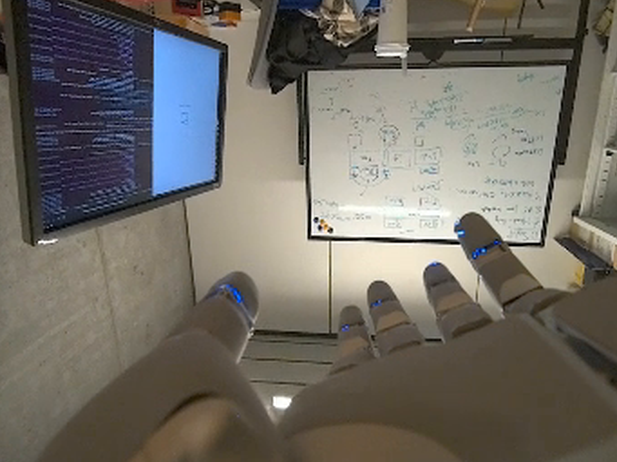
Camera-to-whiteboard range?
Answer: 191 centimeters.
Quick question, how long is the whiteboard?
Answer: 116 centimeters.
i need the depth for the monitor seen at (x=116, y=75)
Answer: 76 centimeters.
